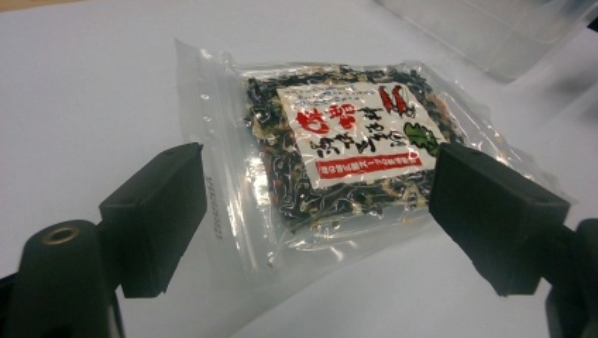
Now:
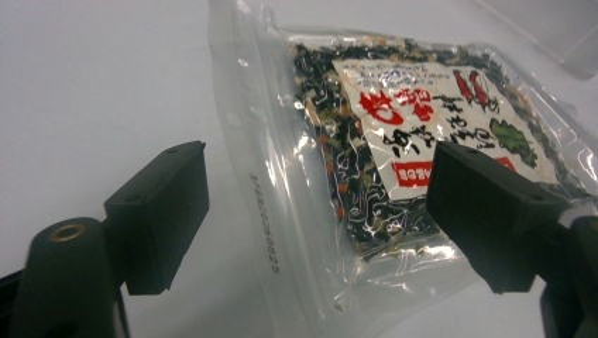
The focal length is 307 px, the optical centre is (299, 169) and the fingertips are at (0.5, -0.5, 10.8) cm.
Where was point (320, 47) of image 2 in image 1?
[268, 78]
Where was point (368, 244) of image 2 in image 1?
[295, 221]
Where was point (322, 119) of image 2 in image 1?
[265, 133]
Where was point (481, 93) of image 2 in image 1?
[401, 103]
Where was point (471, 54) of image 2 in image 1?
[400, 71]
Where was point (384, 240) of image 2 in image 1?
[307, 217]
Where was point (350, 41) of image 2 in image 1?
[293, 71]
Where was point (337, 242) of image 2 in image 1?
[271, 220]
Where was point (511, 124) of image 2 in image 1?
[423, 125]
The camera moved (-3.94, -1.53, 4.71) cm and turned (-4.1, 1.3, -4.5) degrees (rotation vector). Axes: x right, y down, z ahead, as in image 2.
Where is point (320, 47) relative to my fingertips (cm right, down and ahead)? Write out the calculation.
In image 1: (268, 78)
Lens distortion: small
Without the rotation = (268, 78) rotated by (4.1, -1.3, 4.5) degrees = (268, 51)
Parallax in x = 268 - 320 = -52 px
Pixels from centre = 268 - 299 = -31 px
Depth = (focal length * move right - pixels from centre * move ahead) / parallax = (307 * (-3.94) - (-31) * 4.71) / (-52) = (-1209.58 - (-146.01)) / (-52) = -1063.57 / (-52) = 20.5 cm
Right of the camera = (x - centre x) * depth / focal length = (320 - 299) * 20.5 / 307 = 1.4 cm
Down from the camera = (y - centre y) * depth / focal length = (47 - 169) * 20.5 / 307 = -8.1 cm
Offset = (right, down, depth) - fingertips = (1.4, -8.1, 20.5) - (0.5, -0.5, 10.8) = (0.9, -7.6, 9.7) cm
If I closed now, would that point be between the fingertips? no
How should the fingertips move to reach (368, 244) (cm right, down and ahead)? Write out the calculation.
In image 1: (295, 221)
Lens distortion: small
Without the rotation = (295, 221) rotated by (4.1, -1.3, 4.5) degrees = (285, 198)
Parallax in x = 285 - 368 = -83 px
Pixels from centre = 285 - 299 = -14 px
Depth = (focal length * move right - pixels from centre * move ahead) / parallax = (307 * (-3.94) - (-14) * 4.71) / (-83) = (-1209.58 - (-65.94)) / (-83) = -1143.64 / (-83) = 13.8 cm
Right of the camera = (x - centre x) * depth / focal length = (368 - 299) * 13.8 / 307 = 3.1 cm
Down from the camera = (y - centre y) * depth / focal length = (244 - 169) * 13.8 / 307 = 3.4 cm
Offset = (right, down, depth) - fingertips = (3.1, 3.4, 13.8) - (0.5, -0.5, 10.8) = (2.6, 3.9, 3.0) cm
If I closed now, would that point be between the fingertips? no
